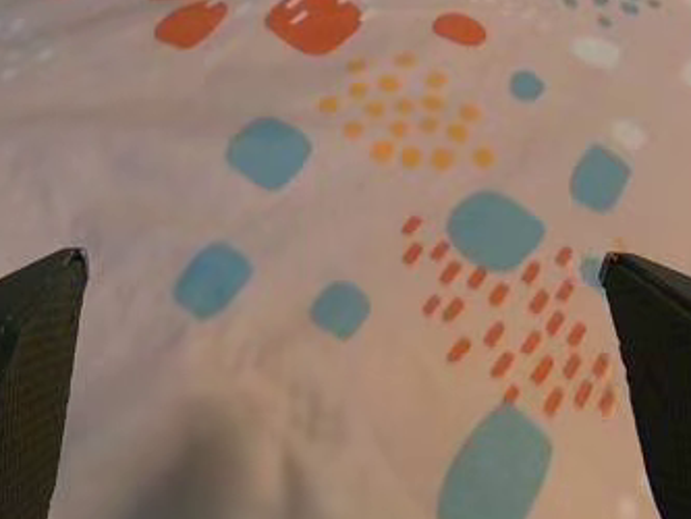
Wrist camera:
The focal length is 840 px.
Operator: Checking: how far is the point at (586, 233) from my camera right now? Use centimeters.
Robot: 26.1 cm.
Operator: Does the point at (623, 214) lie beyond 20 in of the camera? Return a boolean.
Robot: False
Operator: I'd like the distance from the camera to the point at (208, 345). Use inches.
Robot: 8.6 in.
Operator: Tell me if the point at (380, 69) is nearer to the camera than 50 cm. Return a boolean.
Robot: True
